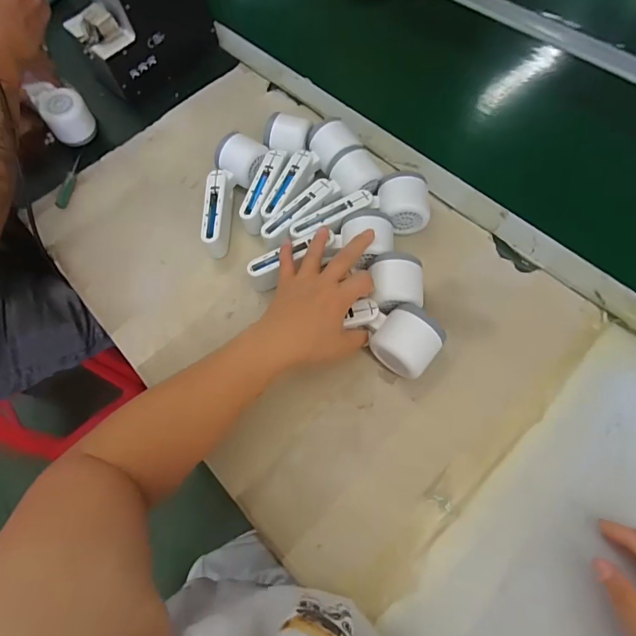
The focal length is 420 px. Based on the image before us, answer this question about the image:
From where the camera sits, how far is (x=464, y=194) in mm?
523

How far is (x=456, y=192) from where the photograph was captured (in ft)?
1.722

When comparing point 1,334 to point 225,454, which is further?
point 1,334

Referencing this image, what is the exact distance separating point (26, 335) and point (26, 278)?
97 mm

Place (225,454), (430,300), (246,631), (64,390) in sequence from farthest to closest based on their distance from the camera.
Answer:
1. (64,390)
2. (430,300)
3. (225,454)
4. (246,631)

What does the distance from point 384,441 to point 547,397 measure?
16.5cm

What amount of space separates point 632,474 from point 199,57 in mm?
774

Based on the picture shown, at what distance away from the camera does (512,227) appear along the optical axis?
504 mm

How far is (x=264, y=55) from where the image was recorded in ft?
2.063

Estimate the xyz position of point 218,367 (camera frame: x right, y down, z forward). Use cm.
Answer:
(-8.9, 4.4, 36.7)

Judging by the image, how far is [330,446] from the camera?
41.6cm

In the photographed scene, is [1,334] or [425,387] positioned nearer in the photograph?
[425,387]

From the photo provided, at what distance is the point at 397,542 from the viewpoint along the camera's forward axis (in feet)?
1.250

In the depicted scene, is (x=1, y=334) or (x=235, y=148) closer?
(x=235, y=148)

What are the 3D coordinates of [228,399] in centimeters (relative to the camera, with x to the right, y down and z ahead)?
(-8.0, 7.2, 37.0)

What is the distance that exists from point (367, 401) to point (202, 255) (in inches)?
10.22

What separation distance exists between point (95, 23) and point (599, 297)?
72.3 cm

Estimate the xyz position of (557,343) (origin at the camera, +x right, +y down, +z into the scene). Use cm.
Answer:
(24.4, 2.5, 44.1)

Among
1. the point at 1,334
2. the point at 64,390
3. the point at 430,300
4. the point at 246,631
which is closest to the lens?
the point at 246,631

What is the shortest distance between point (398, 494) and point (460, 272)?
9.76 inches

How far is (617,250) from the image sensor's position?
3.002 feet

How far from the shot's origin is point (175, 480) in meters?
0.334

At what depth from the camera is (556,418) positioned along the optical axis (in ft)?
1.355
